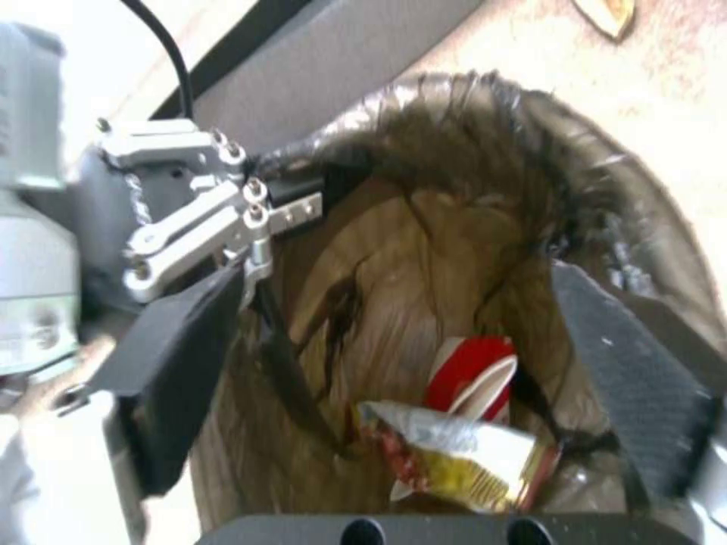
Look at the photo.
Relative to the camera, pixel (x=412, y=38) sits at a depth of 81.3 cm.
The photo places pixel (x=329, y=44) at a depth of 73.7 cm.
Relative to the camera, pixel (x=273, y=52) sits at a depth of 71.0 cm.
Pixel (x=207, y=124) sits 74.7 cm from the camera.
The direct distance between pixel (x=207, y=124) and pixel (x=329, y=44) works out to 27.5 cm.
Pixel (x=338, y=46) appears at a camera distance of 74.6 cm.
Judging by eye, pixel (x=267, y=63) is 71.9 cm from the camera.
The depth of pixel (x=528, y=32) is 75.8 cm.
